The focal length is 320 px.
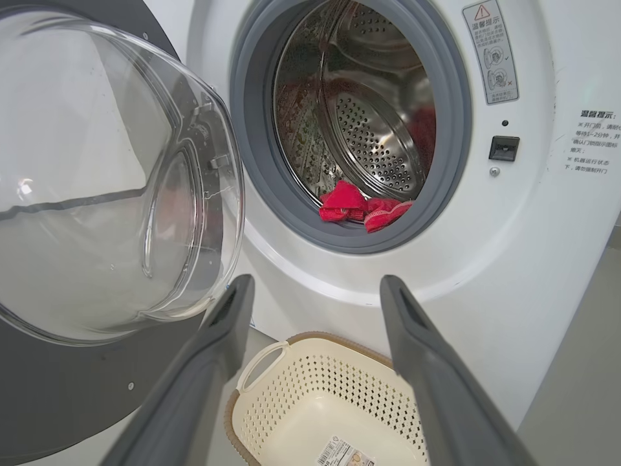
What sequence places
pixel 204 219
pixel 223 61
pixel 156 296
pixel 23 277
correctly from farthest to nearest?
pixel 223 61
pixel 204 219
pixel 156 296
pixel 23 277

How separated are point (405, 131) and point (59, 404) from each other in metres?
0.73

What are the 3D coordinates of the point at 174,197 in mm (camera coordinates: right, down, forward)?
(-135, -35, 316)

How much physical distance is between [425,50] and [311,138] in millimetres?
495

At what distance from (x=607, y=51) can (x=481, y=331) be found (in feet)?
0.96

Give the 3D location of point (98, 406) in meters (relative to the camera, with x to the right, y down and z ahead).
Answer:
(-0.203, 0.165, 0.282)

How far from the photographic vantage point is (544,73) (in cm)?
25.8

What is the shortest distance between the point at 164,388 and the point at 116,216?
0.24 meters

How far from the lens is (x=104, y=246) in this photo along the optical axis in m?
0.26

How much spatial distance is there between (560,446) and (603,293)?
0.49 meters

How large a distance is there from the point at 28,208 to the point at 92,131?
76mm

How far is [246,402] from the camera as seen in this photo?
480 mm

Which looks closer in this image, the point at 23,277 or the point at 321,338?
the point at 23,277

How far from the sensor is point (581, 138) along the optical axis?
251 millimetres

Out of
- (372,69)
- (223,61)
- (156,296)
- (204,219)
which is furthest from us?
(372,69)

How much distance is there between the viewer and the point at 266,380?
0.52 metres

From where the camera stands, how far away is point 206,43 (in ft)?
1.52

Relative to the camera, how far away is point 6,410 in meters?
0.21

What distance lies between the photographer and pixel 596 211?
0.867 ft

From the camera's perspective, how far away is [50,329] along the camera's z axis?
240mm

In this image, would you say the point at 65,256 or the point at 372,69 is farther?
the point at 372,69

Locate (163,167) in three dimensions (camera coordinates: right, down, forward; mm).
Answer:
(-141, -62, 304)

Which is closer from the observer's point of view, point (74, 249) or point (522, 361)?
point (74, 249)
